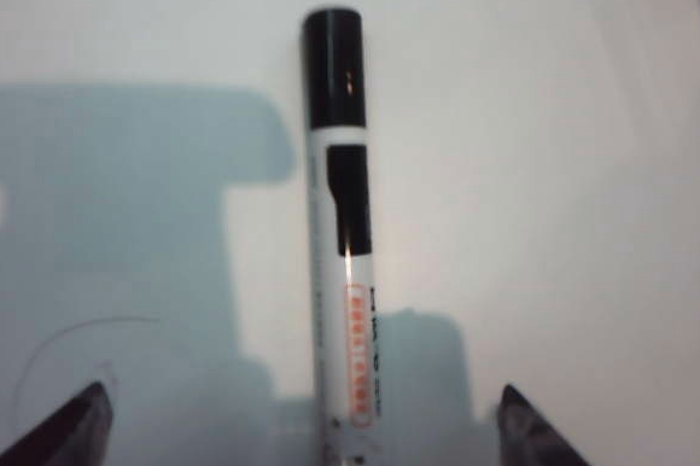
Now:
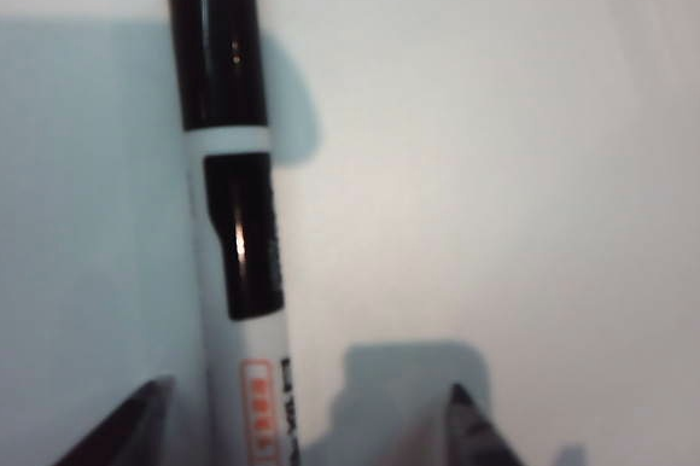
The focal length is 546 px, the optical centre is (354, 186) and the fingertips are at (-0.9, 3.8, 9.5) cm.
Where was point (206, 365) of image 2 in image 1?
[316, 289]
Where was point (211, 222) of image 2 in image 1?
[330, 190]
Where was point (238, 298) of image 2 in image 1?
[344, 242]
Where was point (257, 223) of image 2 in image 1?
[356, 194]
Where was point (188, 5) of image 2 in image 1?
[319, 49]
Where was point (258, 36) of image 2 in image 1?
[362, 70]
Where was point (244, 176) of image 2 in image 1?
[347, 162]
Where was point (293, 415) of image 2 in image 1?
[375, 328]
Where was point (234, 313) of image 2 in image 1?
[341, 251]
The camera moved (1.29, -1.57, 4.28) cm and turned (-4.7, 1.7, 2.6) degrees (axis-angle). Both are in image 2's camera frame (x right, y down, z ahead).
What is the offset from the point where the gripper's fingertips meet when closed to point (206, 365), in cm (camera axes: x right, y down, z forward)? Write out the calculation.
Match in image 1: (316, 289)
Lens distortion: small
With the camera's turn undone = (316, 289) rotated by (4.7, -1.7, -2.6) degrees = (304, 245)
Disparity in y = 245 - 365 = -120 px
Pixels from centre = 245 - 186 = 59 px
Depth = (focal length * move down - pixels from centre * move ahead) / disparity = (546 * (-1.57) - 59 * 4.28) / (-120) = (-857.22 - 252.52) / (-120) = -1109.74 / (-120) = 9.2 cm
Right of the camera = (x - centre x) * depth / focal length = (206 - 354) * 9.2 / 546 = -2.5 cm
Down from the camera = (y - centre y) * depth / focal length = (365 - 186) * 9.2 / 546 = 3.0 cm
Offset = (right, down, depth) - fingertips = (-2.5, 3.0, 9.2) - (-0.9, 3.8, 9.5) = (-1.6, -0.8, -0.3) cm
Between the fingers? yes
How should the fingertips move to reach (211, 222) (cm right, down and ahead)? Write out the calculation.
Match in image 1: (330, 190)
Lens distortion: small
With the camera's turn undone = (330, 190) rotated by (4.7, -1.7, -2.6) degrees = (313, 147)
Disparity in x = 313 - 211 = 102 px
Pixels from centre = 313 - 354 = -41 px
Depth = (focal length * move right - pixels from centre * move ahead) / disparity = (546 * 1.29 - (-41) * 4.28) / 102 = (704.34 - (-175.48)) / 102 = 879.82 / 102 = 8.6 cm
Right of the camera = (x - centre x) * depth / focal length = (211 - 354) * 8.6 / 546 = -2.3 cm
Down from the camera = (y - centre y) * depth / focal length = (222 - 186) * 8.6 / 546 = 0.6 cm
Offset = (right, down, depth) - fingertips = (-2.3, 0.6, 8.6) - (-0.9, 3.8, 9.5) = (-1.4, -3.2, -0.9) cm
Between the fingers? no
